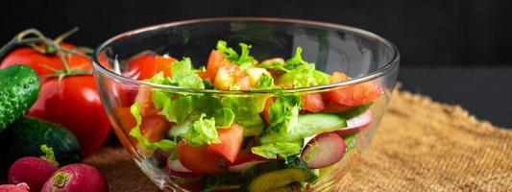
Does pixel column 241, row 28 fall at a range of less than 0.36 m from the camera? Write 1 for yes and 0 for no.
0
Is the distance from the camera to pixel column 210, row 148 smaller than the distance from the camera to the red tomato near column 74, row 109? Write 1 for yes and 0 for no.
1
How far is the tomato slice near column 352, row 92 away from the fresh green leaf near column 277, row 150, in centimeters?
6.1 cm
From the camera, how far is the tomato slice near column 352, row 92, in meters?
0.699 m
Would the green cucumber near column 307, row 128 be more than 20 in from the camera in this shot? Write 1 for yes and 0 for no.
1
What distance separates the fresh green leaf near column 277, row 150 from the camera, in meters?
0.675 m
